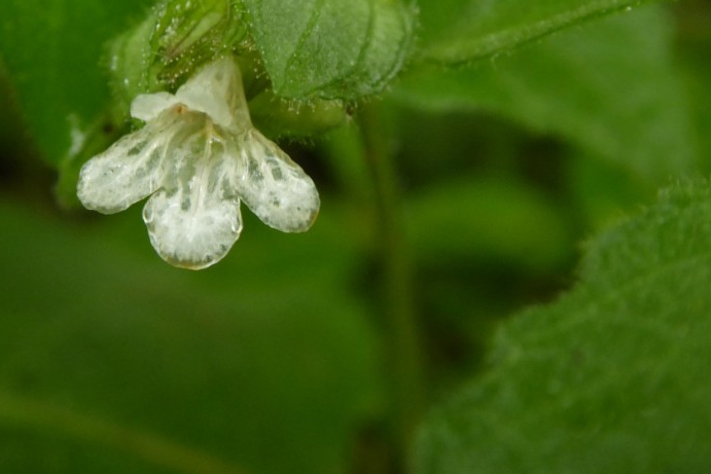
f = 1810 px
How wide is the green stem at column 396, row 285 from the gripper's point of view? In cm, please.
0.2 centimeters
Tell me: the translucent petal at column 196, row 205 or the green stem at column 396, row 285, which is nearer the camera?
the translucent petal
